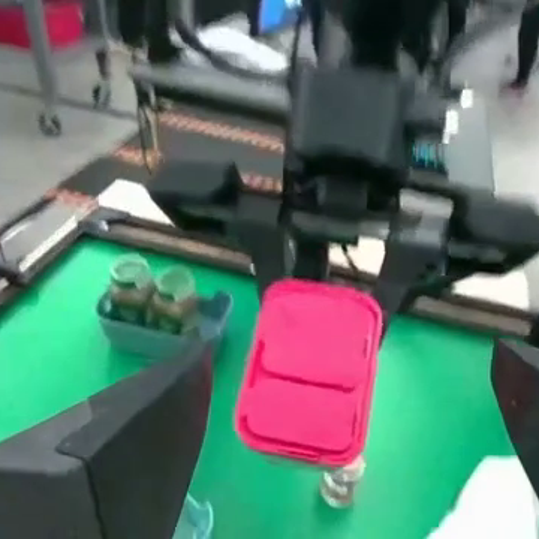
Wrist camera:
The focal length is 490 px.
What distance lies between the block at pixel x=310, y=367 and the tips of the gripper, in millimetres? Roughly 72mm.
